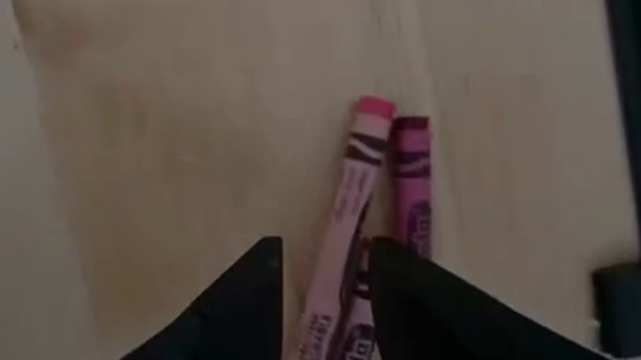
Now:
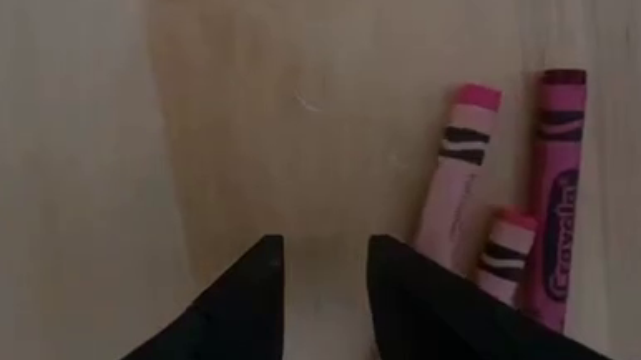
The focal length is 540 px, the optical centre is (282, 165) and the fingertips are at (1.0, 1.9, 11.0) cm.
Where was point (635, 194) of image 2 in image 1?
[484, 217]
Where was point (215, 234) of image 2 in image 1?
[113, 283]
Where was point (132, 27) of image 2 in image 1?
[26, 102]
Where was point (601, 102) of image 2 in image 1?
[448, 138]
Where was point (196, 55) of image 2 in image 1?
[87, 124]
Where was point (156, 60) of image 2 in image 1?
[51, 130]
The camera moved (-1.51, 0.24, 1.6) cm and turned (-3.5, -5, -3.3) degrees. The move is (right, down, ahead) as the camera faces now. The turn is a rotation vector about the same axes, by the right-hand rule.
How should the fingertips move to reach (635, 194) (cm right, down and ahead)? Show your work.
In image 1: (484, 217)
Lens distortion: small
Corrected for the turn = (484, 217) rotated by (3.5, 5, 3.3) degrees = (536, 198)
Disparity in x = 536 - 635 = -99 px
Pixels from centre = 536 - 282 = 254 px
Depth = (focal length · move right - pixels from centre · move ahead) / disparity = (540 · (-1.51) - 254 · 1.6) / (-99) = (-815.4 - 406.4) / (-99) = -1221.8 / (-99) = 12.3 cm
Right of the camera = (x - centre x) · depth / focal length = (635 - 282) · 12.3 / 540 = 8.0 cm
Down from the camera = (y - centre y) · depth / focal length = (194 - 165) · 12.3 / 540 = 0.7 cm
Offset = (right, down, depth) - fingertips = (8.0, 0.7, 12.3) - (1.0, 1.9, 11.0) = (7.0, -1.2, 1.3) cm
Between the fingers? no
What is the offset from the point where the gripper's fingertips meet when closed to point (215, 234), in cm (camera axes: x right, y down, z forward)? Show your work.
In image 1: (113, 283)
Lens distortion: small
Corrected for the turn = (113, 283) rotated by (3.5, 5, 3.3) degrees = (160, 238)
Disparity in x = 160 - 215 = -55 px
Pixels from centre = 160 - 282 = -122 px
Depth = (focal length · move right - pixels from centre · move ahead) / disparity = (540 · (-1.51) - (-122) · 1.6) / (-55) = (-815.4 - (-195.2)) / (-55) = -620.2 / (-55) = 11.3 cm
Right of the camera = (x - centre x) · depth / focal length = (215 - 282) · 11.3 / 540 = -1.4 cm
Down from the camera = (y - centre y) · depth / focal length = (234 - 165) · 11.3 / 540 = 1.4 cm
Offset = (right, down, depth) - fingertips = (-1.4, 1.4, 11.3) - (1.0, 1.9, 11.0) = (-2.4, -0.5, 0.3) cm
Between the fingers? maybe
